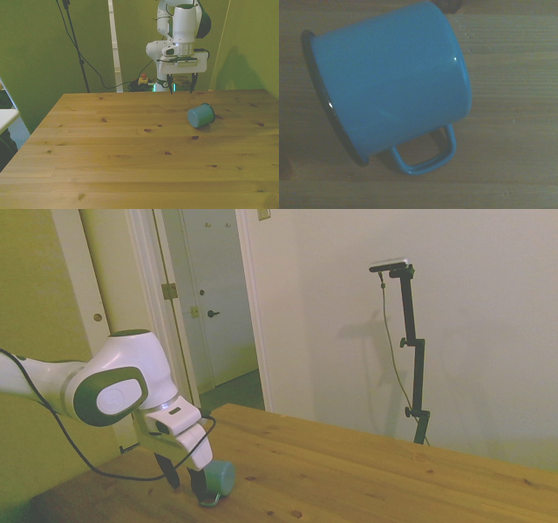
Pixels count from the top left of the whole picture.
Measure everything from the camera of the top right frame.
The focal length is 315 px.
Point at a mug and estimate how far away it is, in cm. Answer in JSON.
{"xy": [388, 78], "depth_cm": 16.7}
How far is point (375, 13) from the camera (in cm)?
26.5
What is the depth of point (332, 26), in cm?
26.3
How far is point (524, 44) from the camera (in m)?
0.260
